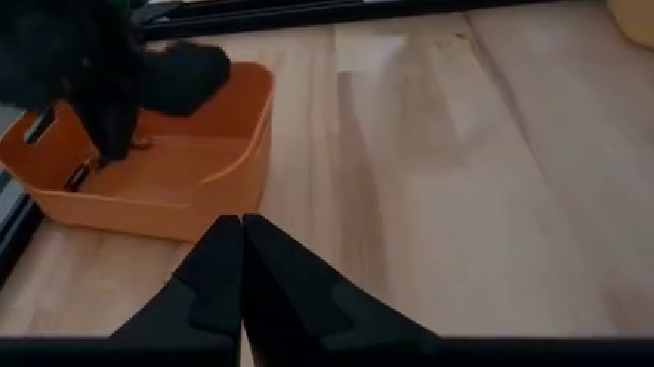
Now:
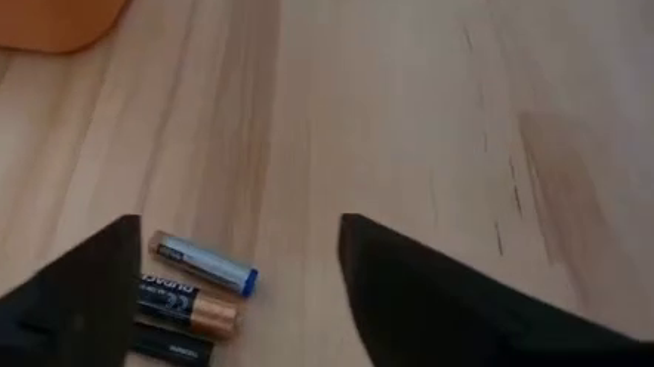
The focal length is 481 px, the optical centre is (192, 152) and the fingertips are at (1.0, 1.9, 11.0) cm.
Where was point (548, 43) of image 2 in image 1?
[611, 221]
